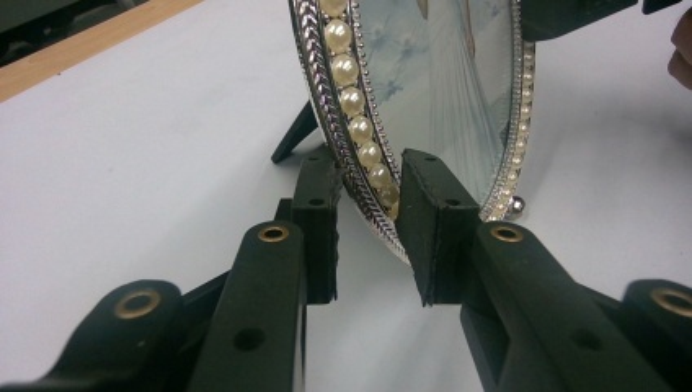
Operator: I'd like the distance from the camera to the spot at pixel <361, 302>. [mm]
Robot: 158 millimeters.
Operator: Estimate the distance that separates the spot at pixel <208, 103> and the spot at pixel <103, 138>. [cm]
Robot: 7 centimeters.
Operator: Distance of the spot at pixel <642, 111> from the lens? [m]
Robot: 0.24 meters.
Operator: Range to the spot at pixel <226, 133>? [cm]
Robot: 23 centimeters.
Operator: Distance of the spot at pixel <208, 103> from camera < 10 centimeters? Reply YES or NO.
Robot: NO.
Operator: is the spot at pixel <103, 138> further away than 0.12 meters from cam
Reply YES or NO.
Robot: YES.
